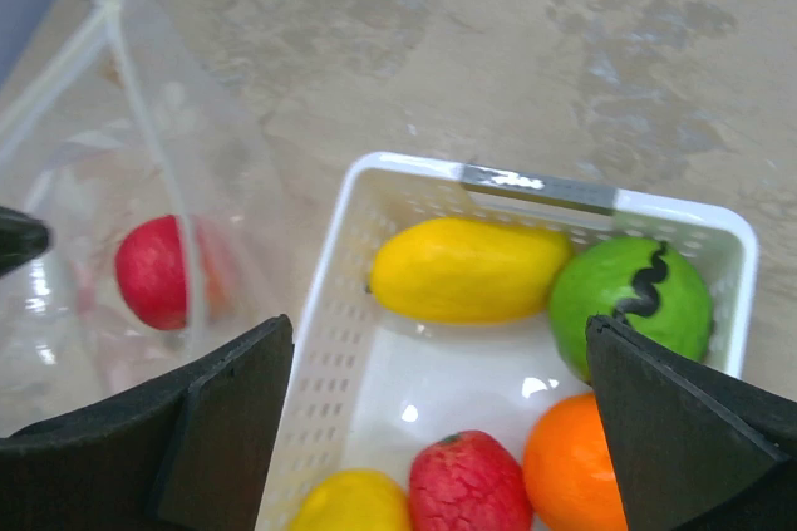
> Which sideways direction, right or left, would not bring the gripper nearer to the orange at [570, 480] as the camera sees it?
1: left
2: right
1
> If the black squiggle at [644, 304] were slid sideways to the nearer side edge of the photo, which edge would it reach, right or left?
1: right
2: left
1
